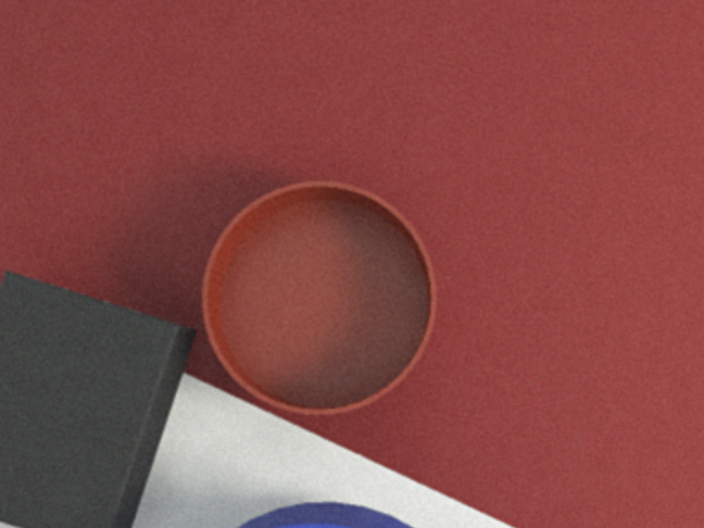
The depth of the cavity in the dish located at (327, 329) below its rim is 2.0 centimeters.
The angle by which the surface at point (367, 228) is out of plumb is 90°.
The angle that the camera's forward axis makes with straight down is 7°.
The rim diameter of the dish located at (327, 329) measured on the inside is 6.1 centimeters.
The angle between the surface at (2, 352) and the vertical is 90°.
